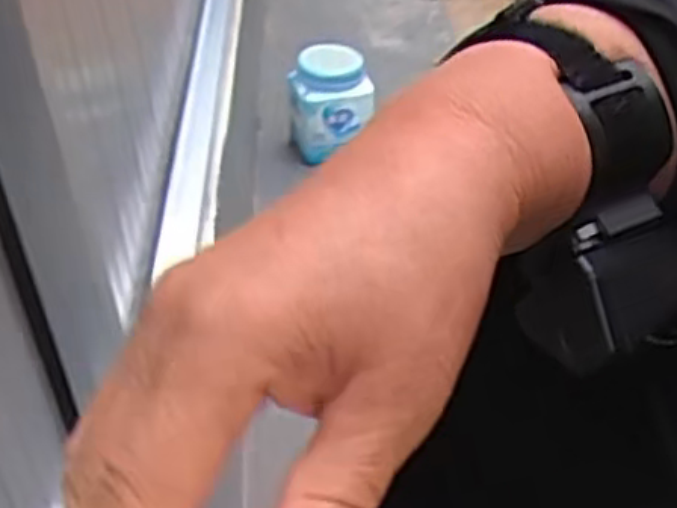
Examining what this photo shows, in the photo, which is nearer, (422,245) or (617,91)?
(422,245)

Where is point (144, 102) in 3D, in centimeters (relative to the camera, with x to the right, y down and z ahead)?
(-16.4, -12.8, 81.6)

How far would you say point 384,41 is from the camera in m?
1.398

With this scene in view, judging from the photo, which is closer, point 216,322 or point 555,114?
point 216,322

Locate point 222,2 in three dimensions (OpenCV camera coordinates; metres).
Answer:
(-0.128, -0.279, 1.067)

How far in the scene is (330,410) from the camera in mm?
214

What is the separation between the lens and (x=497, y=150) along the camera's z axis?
24.0cm

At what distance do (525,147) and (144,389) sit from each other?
112 millimetres

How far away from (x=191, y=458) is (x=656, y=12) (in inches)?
7.98

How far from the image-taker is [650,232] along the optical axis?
295mm

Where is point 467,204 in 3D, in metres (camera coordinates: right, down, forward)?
(0.031, -0.012, 0.227)

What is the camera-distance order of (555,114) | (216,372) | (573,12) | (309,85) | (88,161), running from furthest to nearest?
(309,85) > (88,161) > (573,12) > (555,114) > (216,372)

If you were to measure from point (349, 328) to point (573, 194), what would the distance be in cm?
9.7

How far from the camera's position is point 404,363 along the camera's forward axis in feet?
0.694

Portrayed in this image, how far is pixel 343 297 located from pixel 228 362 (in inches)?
1.10

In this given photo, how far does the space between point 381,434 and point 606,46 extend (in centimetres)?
14.7

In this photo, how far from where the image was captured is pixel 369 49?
1.366m

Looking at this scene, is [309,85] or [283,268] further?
[309,85]

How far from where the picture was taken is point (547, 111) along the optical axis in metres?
0.254

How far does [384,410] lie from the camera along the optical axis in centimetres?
21.1

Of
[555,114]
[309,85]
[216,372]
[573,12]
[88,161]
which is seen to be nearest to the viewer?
[216,372]

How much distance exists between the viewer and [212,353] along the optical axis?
0.656 ft
